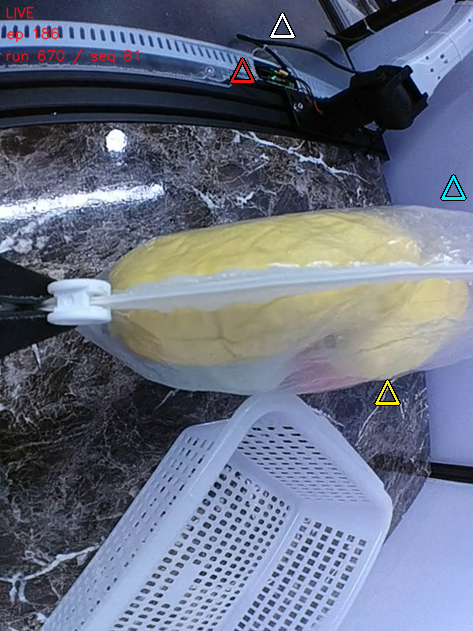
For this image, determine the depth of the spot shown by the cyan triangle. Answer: 19.9 inches.
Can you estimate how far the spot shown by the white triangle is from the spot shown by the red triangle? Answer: 8.1 inches.
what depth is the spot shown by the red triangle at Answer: 13.9 inches.
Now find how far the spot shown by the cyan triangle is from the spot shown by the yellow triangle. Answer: 15.4 inches.
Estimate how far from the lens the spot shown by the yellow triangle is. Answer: 19.4 inches.
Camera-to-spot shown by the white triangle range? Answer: 16.8 inches.
